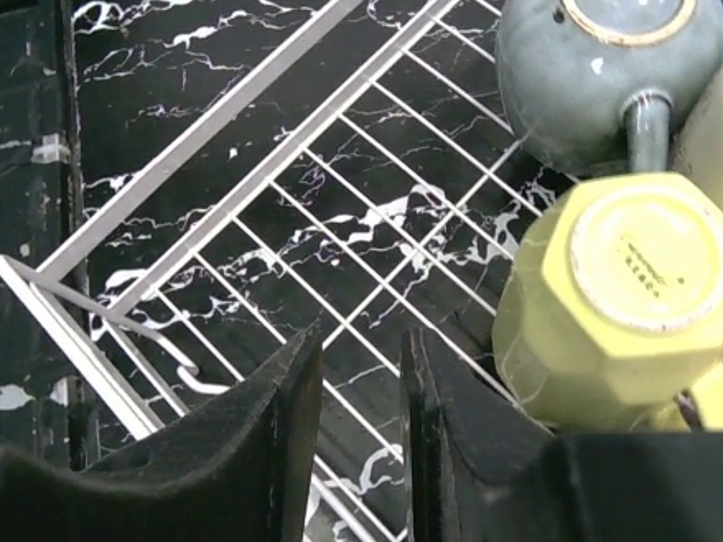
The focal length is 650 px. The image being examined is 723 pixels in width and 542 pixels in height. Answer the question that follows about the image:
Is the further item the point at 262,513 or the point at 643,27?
the point at 643,27

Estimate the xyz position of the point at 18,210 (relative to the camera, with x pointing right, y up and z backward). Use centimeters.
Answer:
(-21.3, 3.8, -41.3)

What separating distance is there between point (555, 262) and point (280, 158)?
186 millimetres

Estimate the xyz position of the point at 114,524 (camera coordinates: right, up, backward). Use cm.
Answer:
(-1.7, -1.7, -4.5)

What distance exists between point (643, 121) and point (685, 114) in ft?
0.076

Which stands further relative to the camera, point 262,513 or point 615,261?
point 615,261

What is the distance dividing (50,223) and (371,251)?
7.93 inches

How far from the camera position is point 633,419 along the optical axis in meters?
0.225

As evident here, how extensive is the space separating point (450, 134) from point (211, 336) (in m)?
0.182

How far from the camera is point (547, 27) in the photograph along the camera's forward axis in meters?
0.253

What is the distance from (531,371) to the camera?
0.763ft

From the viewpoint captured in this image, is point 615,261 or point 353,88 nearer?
point 615,261

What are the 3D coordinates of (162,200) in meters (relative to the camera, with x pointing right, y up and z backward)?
(-0.120, 0.043, -0.398)

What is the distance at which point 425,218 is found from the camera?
371 millimetres

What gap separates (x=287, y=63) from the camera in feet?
0.971

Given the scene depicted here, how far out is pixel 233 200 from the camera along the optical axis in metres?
0.332

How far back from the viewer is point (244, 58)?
425mm

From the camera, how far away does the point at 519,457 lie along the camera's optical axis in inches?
2.88

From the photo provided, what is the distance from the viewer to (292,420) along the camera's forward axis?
11.1 cm

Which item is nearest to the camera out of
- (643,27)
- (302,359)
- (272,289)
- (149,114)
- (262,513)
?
(262,513)

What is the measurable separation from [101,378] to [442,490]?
17.7cm

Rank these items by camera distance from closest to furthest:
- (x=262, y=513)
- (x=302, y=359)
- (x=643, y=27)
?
(x=262, y=513)
(x=302, y=359)
(x=643, y=27)

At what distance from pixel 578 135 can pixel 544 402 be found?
0.112m
